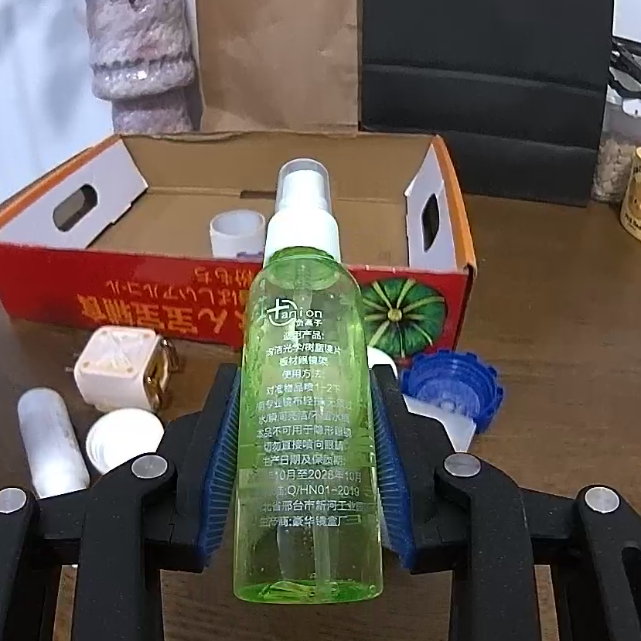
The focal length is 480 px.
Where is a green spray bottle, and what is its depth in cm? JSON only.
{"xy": [305, 485], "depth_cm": 8.4}
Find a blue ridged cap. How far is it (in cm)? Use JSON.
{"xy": [451, 381], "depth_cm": 23.0}
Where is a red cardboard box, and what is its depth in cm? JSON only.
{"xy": [142, 238], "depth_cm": 40.4}
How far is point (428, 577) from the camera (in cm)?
15.6
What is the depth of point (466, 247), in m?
0.241
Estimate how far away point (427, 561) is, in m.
0.061
